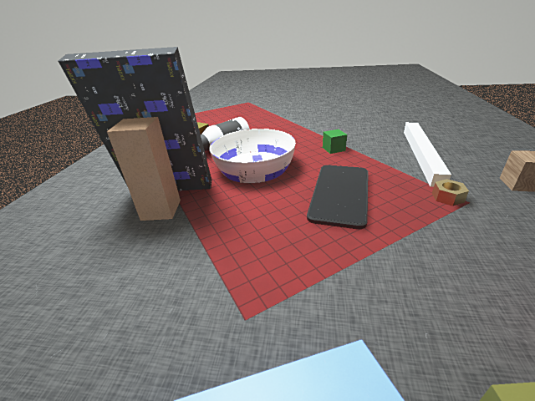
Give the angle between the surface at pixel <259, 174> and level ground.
roughly 69°
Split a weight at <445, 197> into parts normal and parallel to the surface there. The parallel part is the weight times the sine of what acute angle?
roughly 90°
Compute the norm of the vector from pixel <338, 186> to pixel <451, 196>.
roughly 13 centimetres
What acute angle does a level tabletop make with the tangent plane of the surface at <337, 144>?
roughly 90°
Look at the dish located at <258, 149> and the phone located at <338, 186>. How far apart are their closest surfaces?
roughly 5 centimetres
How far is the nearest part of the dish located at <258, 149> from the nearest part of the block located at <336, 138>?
roughly 7 centimetres
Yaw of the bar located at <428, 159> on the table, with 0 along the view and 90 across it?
roughly 14°
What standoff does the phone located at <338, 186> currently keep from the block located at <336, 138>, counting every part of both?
roughly 6 centimetres
